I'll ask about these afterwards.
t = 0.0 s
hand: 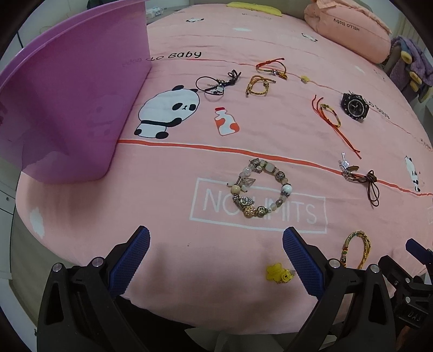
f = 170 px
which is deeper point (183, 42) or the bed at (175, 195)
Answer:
Point (183, 42)
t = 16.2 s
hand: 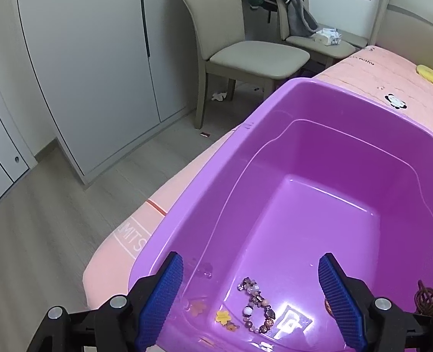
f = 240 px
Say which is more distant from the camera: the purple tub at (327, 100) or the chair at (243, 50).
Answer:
The chair
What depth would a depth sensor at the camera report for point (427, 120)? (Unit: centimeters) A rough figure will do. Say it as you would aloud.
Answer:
Fifty-eight centimetres
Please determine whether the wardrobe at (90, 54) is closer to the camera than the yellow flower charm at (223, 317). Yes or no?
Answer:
No
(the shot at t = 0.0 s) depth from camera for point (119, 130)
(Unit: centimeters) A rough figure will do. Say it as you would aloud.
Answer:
Twenty centimetres
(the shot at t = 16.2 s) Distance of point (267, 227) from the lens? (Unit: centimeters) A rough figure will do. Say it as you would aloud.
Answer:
Thirty-five centimetres
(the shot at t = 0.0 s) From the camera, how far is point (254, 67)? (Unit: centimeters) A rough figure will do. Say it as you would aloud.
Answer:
Twenty-nine centimetres
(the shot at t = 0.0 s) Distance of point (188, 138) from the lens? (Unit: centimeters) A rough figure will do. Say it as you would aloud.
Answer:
Twenty centimetres
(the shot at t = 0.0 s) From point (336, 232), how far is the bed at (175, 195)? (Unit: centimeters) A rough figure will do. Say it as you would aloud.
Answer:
Nineteen centimetres
